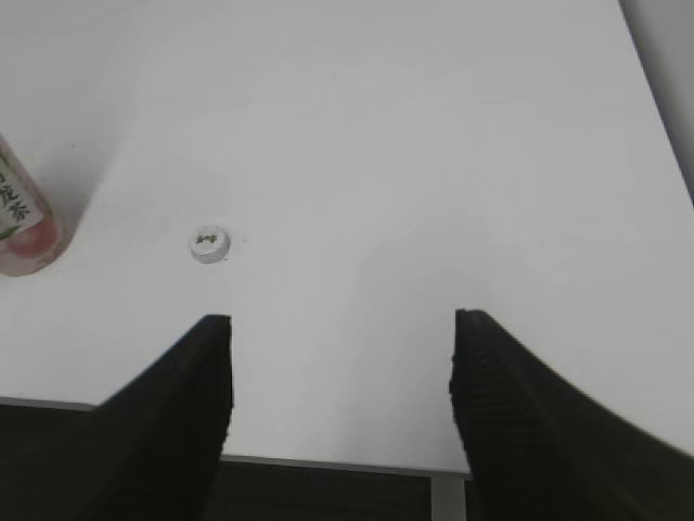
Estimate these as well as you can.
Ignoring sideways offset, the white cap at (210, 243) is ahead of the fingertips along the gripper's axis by two hundred sixty-six millimetres.
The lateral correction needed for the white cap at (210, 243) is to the left.
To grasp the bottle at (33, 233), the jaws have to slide left.
